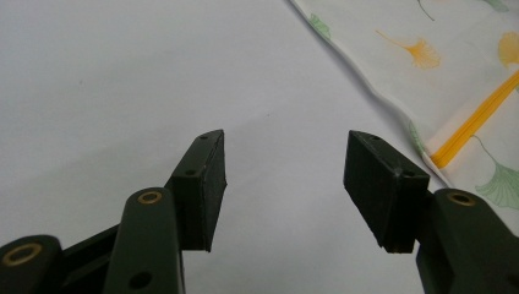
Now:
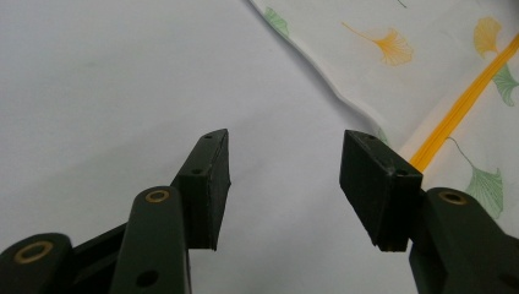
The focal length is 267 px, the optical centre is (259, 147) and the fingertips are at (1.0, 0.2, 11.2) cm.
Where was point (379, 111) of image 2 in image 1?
[410, 107]
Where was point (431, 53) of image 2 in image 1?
[457, 61]
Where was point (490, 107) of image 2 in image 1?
[513, 112]
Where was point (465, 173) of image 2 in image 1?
[488, 168]
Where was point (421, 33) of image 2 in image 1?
[448, 43]
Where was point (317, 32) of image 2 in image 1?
[355, 37]
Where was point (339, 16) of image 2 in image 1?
[374, 25]
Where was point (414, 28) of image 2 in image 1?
[441, 39]
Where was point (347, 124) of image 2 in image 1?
[378, 117]
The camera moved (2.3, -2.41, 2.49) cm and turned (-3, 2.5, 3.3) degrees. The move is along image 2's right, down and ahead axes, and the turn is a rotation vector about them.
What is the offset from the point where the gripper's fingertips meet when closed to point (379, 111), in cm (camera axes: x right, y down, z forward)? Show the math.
Same point in image 1: (410, 107)
Lens distortion: small
Corrected for the turn = (410, 107) rotated by (3, -2.5, -3.3) degrees = (394, 85)
Parallax in y = 85 - 111 = -26 px
Pixels from centre = 85 - 147 = -62 px
Depth = (focal length × move down - pixels from centre × move ahead) / parallax = (267 × (-2.41) - (-62) × 2.49) / (-26) = (-643.47 - (-154.38)) / (-26) = -489.09 / (-26) = 18.8 cm
Right of the camera = (x - centre x) × depth / focal length = (379 - 259) × 18.8 / 267 = 8.4 cm
Down from the camera = (y - centre y) × depth / focal length = (111 - 147) × 18.8 / 267 = -2.5 cm
From the fingertips = (right, down, depth) - fingertips = (8.4, -2.5, 18.8) - (1.0, 0.2, 11.2) = (7.4, -2.7, 7.6) cm
Between the fingers? no
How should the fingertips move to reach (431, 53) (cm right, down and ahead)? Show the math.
Same point in image 1: (457, 61)
Lens distortion: small
Corrected for the turn = (457, 61) rotated by (3, -2.5, -3.3) degrees = (438, 37)
Parallax in y = 37 - 53 = -16 px
Pixels from centre = 37 - 147 = -110 px
Depth = (focal length × move down - pixels from centre × move ahead) / parallax = (267 × (-2.41) - (-110) × 2.49) / (-16) = (-643.47 - (-273.9)) / (-16) = -369.57 / (-16) = 23.1 cm
Right of the camera ≈ 15.1 cm
Down from the camera ≈ -8.2 cm
From the fingertips = (right, down, depth) - fingertips = (15.1, -8.2, 23.1) - (1.0, 0.2, 11.2) = (14.1, -8.4, 11.9) cm
Between the fingers? no
